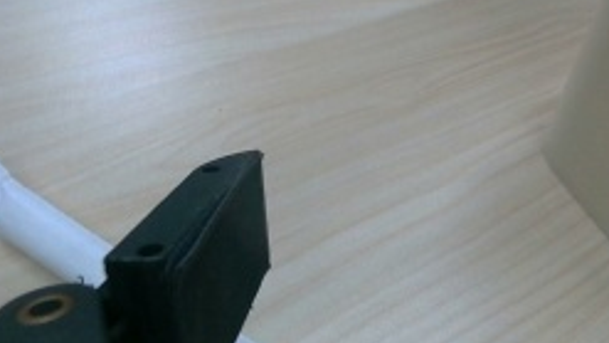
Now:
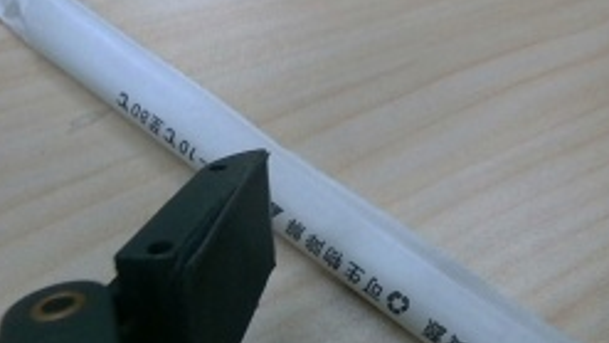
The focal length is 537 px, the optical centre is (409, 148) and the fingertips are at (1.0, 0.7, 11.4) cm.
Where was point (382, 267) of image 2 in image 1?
out of view
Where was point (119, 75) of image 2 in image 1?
[74, 259]
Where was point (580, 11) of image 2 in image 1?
[436, 171]
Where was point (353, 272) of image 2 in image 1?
out of view
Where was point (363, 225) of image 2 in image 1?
out of view
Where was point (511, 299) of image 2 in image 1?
out of view
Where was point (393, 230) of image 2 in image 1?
out of view
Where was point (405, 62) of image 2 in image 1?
[301, 226]
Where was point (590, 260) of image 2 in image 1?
out of view
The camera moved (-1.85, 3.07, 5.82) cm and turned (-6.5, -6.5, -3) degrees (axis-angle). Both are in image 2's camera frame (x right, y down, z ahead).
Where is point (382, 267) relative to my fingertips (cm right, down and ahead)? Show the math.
Match in image 1: out of view, so can't triangulate
Depth by eye ≈ 11.6 cm
Right of the camera = (x − centre x) × depth / focal length = (382 − 409) × 11.6 / 537 = -0.6 cm
Down from the camera = (y − centre y) × depth / focal length = (267 − 148) × 11.6 / 537 = 2.6 cm
From the fingertips = (right, down, depth) − fingertips = (-0.6, 2.6, 11.6) − (1.0, 0.7, 11.4) = (-1.6, 1.9, 0.2) cm
Between the fingers? no
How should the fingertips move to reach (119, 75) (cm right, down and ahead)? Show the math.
Match in image 1: (74, 259)
Lens distortion: small
Corrected for the turn = (74, 259) rotated by (6.5, 6.5, 3) degrees = (154, 177)
Disparity in y = 177 − 75 = 102 px
Pixels from centre = 177 − 148 = 29 px
Depth = (focal length × move down − pixels from centre × move ahead) / disparity = (537 × 3.07 − 29 × 5.82) / 102 = (1648.59 − 168.78) / 102 = 1479.81 / 102 = 14.5 cm
Right of the camera = (x − centre x) × depth / focal length = (119 − 409) × 14.5 / 537 = -7.8 cm
Down from the camera = (y − centre y) × depth / focal length = (75 − 148) × 14.5 / 537 = -2.0 cm
From the fingertips = (right, down, depth) − fingertips = (-7.8, -2.0, 14.5) − (1.0, 0.7, 11.4) = (-8.8, -2.7, 3.1) cm
Between the fingers? no
